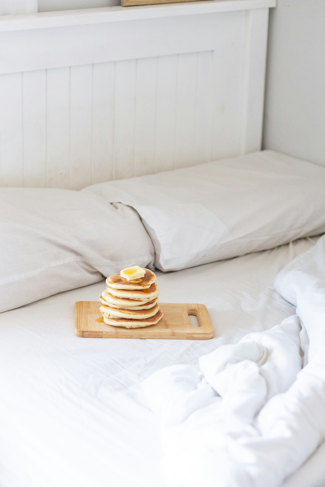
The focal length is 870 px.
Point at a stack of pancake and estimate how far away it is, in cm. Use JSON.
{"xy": [131, 301], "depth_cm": 166.5}
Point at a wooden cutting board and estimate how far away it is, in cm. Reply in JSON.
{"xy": [160, 330], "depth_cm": 168.1}
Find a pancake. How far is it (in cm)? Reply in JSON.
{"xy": [134, 321], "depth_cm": 168.0}
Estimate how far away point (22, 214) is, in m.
1.835
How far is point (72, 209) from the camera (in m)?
1.907
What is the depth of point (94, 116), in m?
2.173
